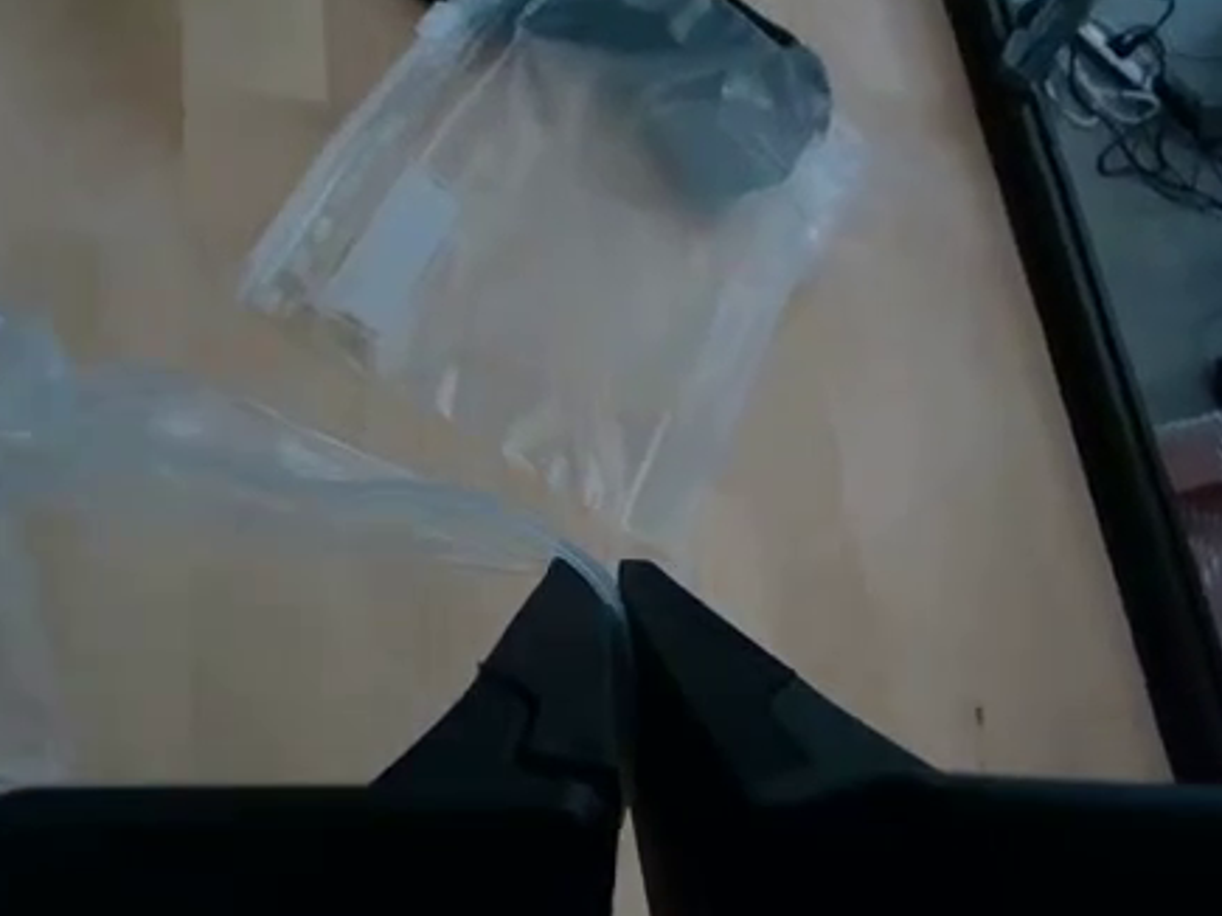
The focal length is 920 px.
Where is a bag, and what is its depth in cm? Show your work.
Position in the image: (543, 240)
Edge pixels: (380, 85), (775, 322)
Size in the image = sqrt((775 - 380)^2 + (322 - 85)^2) = 461 px
Real size ≈ 15.6 cm
Depth = focal length * real size / size in the image = 920 * 15.6 / 461 = 31.1 cm
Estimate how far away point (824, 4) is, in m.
0.391
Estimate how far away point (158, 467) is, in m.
0.228
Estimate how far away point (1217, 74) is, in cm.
202.1
